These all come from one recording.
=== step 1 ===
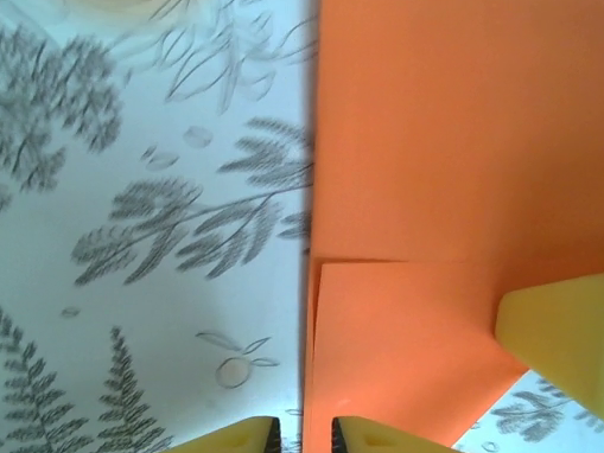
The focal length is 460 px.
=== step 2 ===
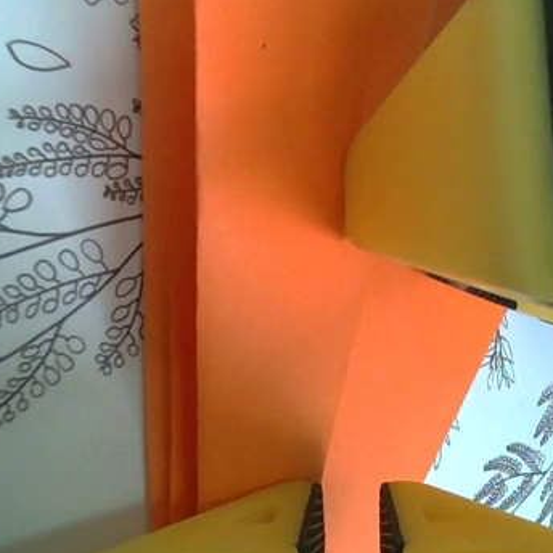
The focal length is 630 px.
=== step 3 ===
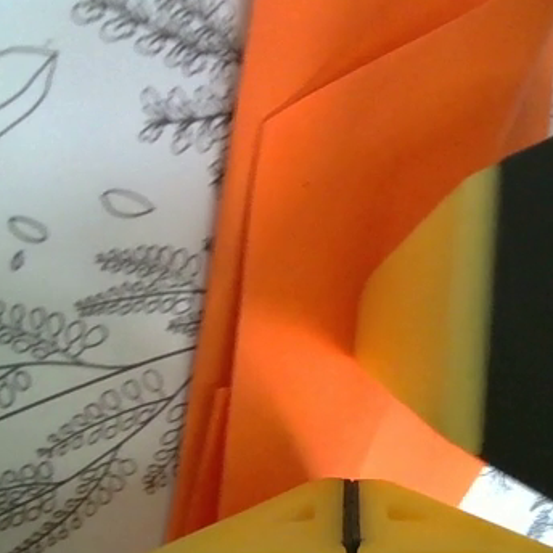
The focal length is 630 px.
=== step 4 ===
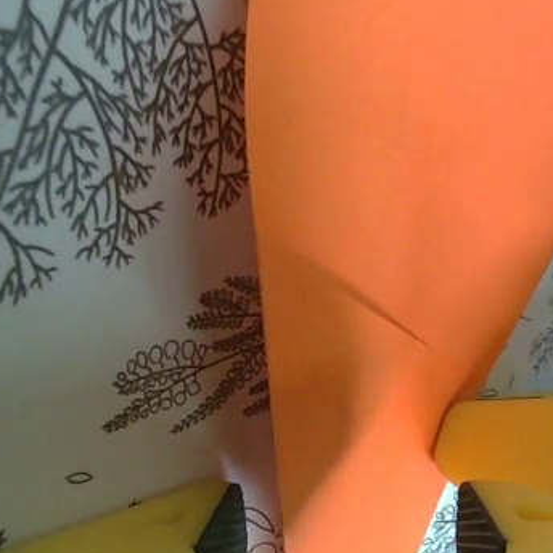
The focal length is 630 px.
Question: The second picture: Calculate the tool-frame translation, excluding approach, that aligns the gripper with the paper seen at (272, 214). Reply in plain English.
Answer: To center the paper seen at (272, 214) on the tool axis, the gripper moves 1.1 centimeters to the left and 4.2 centimeters up.

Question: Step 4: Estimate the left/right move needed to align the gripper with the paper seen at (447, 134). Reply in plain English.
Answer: Measured left/right from the fingertips, the paper seen at (447, 134) sits 1.7 centimeters to the right.

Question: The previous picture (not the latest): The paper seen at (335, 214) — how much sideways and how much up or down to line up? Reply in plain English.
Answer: Before approaching the paper seen at (335, 214), the arm must first move 0.3 centimeters to the left and 3.5 centimeters up.

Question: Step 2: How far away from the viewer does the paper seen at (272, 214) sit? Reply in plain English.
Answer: The z-distance from the camera to the paper seen at (272, 214) is 8.7 centimeters.

